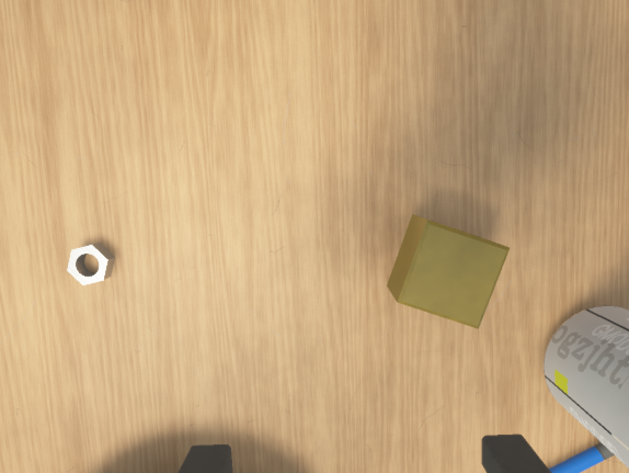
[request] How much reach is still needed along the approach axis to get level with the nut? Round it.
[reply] 5 in.
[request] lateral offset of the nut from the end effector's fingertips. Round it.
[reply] Left by 5 in.
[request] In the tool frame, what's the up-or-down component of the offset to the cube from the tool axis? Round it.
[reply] Up by 1 in.
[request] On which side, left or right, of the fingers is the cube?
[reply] Right.
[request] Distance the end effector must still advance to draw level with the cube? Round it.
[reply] 4 in.
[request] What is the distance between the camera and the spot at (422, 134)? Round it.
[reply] 9 in.
